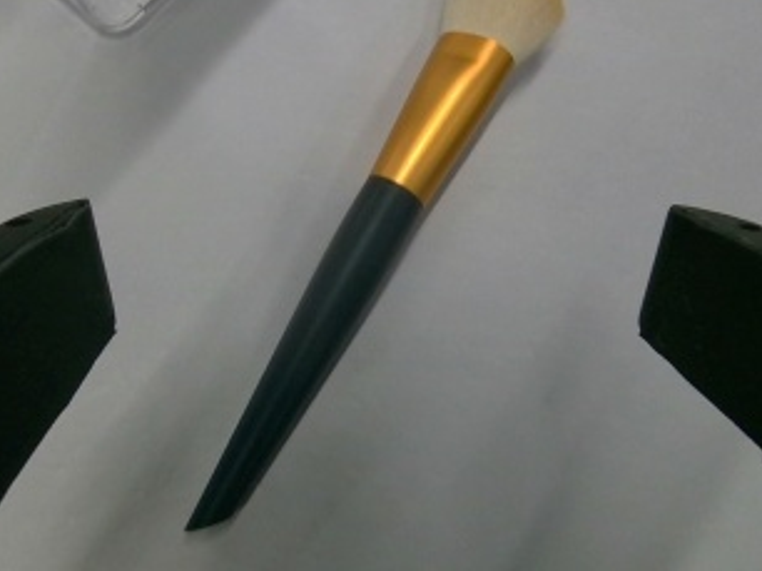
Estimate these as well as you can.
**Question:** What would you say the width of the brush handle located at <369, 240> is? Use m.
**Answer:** Maybe 0.014 m.

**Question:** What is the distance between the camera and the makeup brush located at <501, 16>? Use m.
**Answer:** That's 0.144 m.

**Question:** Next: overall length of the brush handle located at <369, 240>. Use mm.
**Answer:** Approximately 97 mm.

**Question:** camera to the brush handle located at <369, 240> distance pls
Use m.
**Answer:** 0.136 m from the camera.

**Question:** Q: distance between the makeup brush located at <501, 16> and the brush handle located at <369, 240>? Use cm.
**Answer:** Approximately 7.1 cm.

